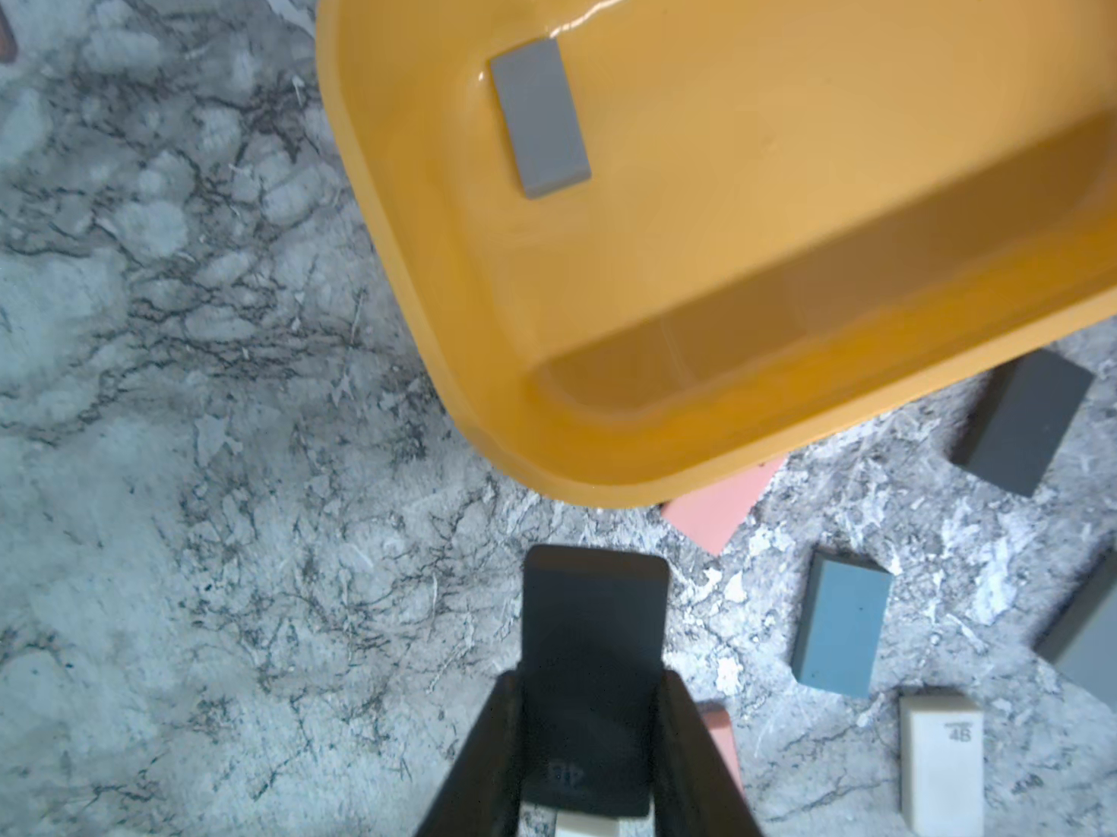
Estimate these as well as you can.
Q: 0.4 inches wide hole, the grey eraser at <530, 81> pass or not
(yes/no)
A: no
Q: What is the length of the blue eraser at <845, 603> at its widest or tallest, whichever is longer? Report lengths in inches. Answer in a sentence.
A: The true length of the blue eraser at <845, 603>, not its pixel size, is 1.8 inches.
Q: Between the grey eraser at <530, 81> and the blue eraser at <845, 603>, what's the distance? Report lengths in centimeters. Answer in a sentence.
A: The straight-line distance between the grey eraser at <530, 81> and the blue eraser at <845, 603> is 20.1 centimeters.
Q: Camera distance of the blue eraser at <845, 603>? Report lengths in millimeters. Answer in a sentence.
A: The camera sees the blue eraser at <845, 603> at a depth of 179 millimeters.
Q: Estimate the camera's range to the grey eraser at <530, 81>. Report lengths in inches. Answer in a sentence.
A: The distance between the lens and the grey eraser at <530, 81> is 6.8 inches.
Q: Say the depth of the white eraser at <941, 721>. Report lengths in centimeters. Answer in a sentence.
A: From the viewpoint of this photo, the white eraser at <941, 721> is 17.8 centimeters away.
